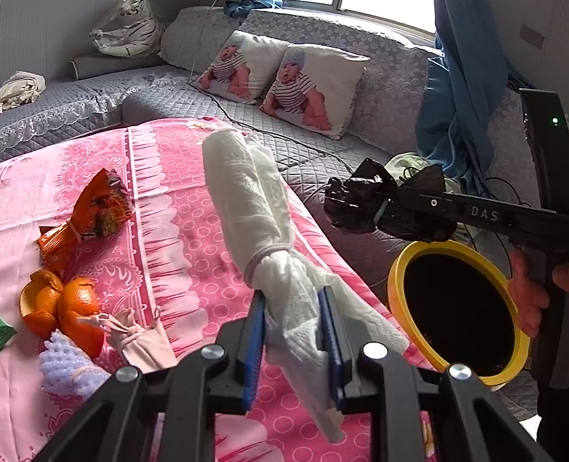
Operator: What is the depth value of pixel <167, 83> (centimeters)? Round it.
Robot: Approx. 128 centimeters
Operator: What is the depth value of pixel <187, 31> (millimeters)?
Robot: Approx. 1557 millimeters
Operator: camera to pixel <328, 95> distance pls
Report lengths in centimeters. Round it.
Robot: Approx. 100 centimeters
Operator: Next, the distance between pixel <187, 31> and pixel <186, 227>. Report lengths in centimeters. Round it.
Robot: Approx. 196 centimeters
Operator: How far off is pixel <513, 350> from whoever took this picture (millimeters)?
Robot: Approx. 305 millimeters
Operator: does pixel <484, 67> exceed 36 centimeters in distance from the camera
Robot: Yep
